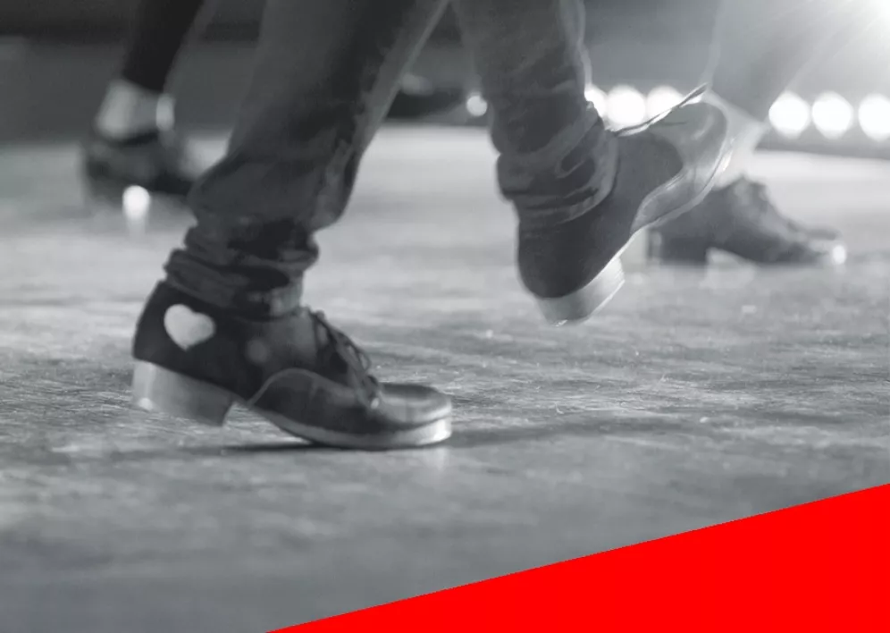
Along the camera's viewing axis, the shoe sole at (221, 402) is 1.57 m out.
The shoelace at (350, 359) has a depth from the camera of 1.61 m.
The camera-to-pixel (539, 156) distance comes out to 1.66 m.
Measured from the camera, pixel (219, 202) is 1.52 m away.
